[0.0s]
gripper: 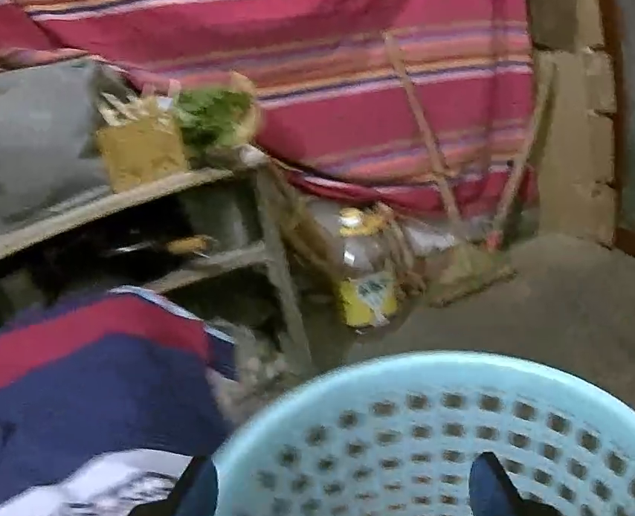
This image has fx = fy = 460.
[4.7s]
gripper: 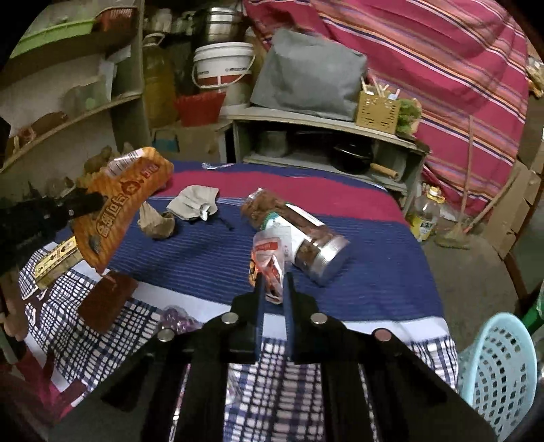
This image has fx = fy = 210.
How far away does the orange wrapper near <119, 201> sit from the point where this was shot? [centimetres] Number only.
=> 16.3
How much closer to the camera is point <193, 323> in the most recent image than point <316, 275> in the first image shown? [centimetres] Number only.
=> 104.5
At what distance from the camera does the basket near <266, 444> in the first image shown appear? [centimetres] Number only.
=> 23.3
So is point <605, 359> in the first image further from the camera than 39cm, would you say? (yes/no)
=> yes
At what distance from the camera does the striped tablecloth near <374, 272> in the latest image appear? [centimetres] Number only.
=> 22.9
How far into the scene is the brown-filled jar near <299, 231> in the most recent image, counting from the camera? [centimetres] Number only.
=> 21.9
